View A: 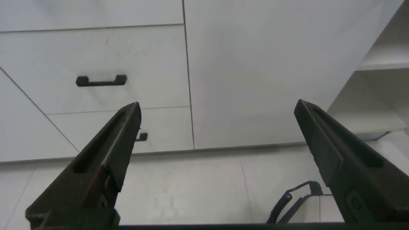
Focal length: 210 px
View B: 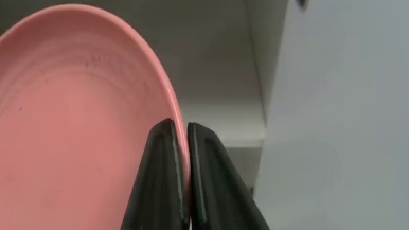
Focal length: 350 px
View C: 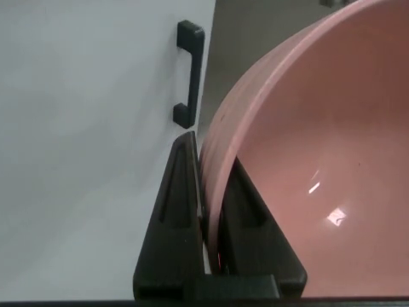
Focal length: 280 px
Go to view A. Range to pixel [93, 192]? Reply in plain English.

Roughly 7.3 centimetres from the viewpoint.

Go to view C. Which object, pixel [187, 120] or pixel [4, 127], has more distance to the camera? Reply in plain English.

That's pixel [187, 120].

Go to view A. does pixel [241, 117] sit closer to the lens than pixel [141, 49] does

No

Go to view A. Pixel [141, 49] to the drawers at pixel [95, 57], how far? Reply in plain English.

approx 9.1 centimetres

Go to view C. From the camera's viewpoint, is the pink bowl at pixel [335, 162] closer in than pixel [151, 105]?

Yes

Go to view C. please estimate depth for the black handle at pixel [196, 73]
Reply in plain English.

The camera is 26.0 centimetres from the black handle at pixel [196, 73].

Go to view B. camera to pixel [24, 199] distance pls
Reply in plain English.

It's about 17.3 centimetres away.

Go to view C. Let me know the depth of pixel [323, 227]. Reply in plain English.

15.9 centimetres, roughly.

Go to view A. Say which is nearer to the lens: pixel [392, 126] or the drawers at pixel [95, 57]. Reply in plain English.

It looks like the drawers at pixel [95, 57] is nearer.

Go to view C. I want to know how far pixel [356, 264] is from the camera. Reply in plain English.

Around 15.2 centimetres.

